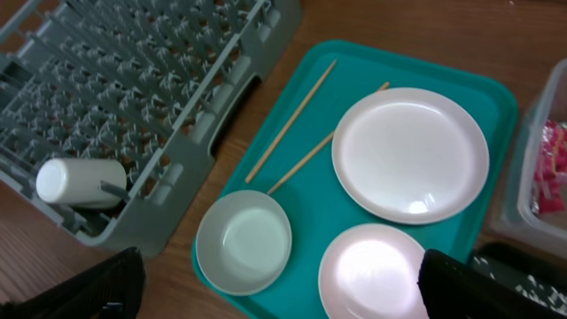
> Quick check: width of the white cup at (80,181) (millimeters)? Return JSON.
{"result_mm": 64}
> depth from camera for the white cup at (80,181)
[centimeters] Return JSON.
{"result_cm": 36.6}
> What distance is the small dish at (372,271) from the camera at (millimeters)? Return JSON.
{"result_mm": 325}
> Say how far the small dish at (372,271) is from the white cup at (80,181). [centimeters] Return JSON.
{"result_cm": 37.7}
